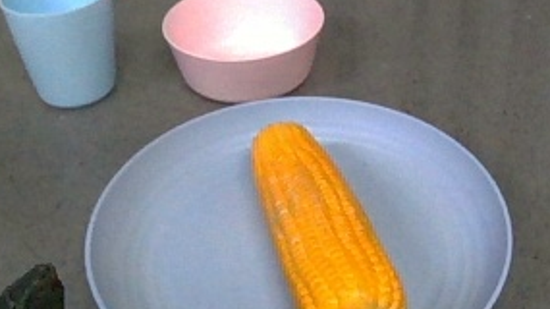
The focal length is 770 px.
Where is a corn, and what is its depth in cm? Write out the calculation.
Pixel: (342, 275)
Edges: (280, 261), (368, 217)
Apparent span = sqrt((368 - 280)^2 + (261 - 217)^2) = 98 px
Real span: about 4.9 cm
Distance = focal length * real span / apparent span = 770 * 4.9 / 98 = 38.5 cm
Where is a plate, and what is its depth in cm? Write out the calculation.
Pixel: (184, 273)
Edges: (85, 251), (510, 251)
Apparent span = 510 - 85 = 425 px
Real span: about 21.5 cm
Distance = focal length * real span / apparent span = 770 * 21.5 / 425 = 39.0 cm
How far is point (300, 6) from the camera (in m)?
0.602
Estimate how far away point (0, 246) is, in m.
0.436
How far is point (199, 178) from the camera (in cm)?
46.7
